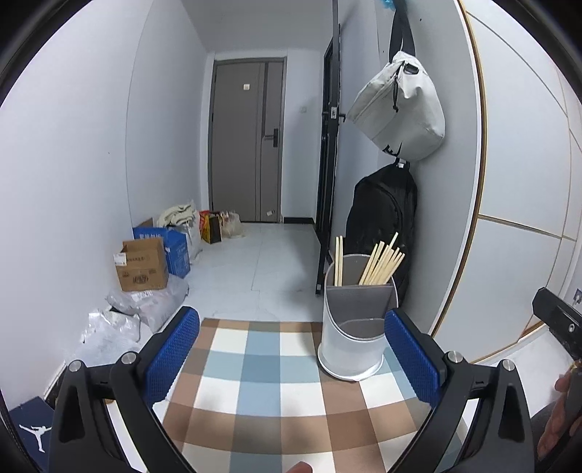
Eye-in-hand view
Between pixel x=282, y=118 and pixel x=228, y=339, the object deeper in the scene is pixel x=282, y=118.
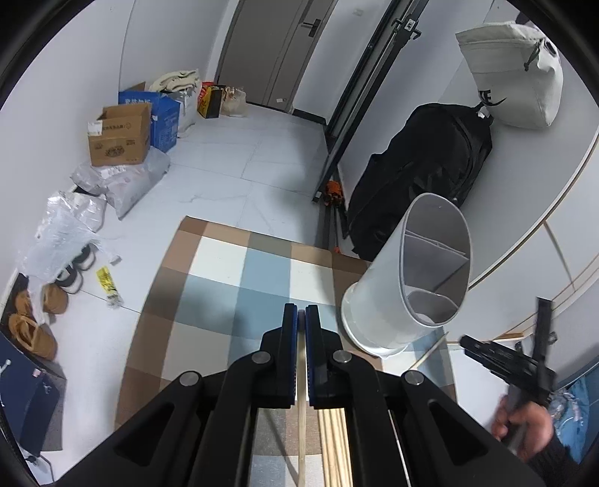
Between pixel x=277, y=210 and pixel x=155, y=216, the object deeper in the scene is pixel x=277, y=210.
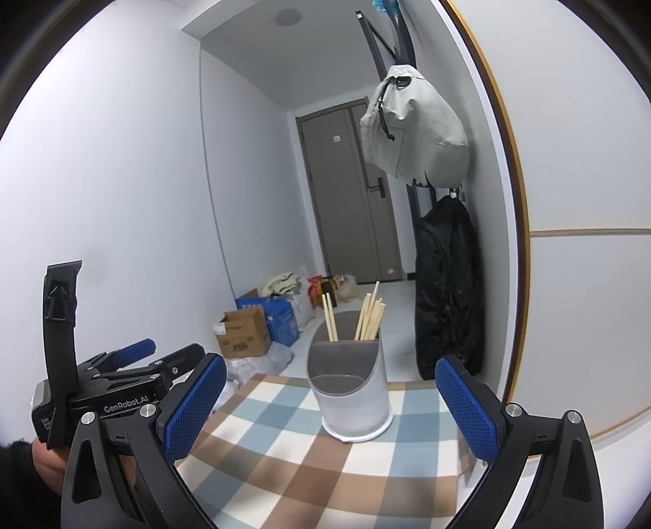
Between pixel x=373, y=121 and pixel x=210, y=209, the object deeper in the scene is pixel x=210, y=209.
